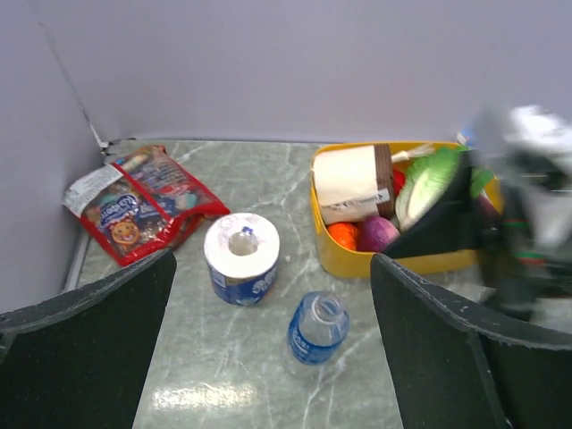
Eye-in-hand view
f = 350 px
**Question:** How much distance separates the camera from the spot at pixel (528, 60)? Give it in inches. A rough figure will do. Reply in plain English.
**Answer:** The camera is separated from the spot at pixel (528, 60) by 24 in.

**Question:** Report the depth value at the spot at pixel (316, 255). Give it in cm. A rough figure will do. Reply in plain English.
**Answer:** From the lens, the spot at pixel (316, 255) is about 60 cm away.

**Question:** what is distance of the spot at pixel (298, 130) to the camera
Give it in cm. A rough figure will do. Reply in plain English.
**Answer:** Seen from the camera, the spot at pixel (298, 130) lies at a depth of 73 cm.

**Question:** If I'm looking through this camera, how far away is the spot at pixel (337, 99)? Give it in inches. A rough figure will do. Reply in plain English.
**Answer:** In this image, the depth of the spot at pixel (337, 99) is roughly 26 in.

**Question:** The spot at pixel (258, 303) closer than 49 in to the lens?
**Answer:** Yes.

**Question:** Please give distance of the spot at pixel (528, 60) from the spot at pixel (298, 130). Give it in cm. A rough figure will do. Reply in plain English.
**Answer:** The 3D distance between the spot at pixel (528, 60) and the spot at pixel (298, 130) comes to 43 cm.

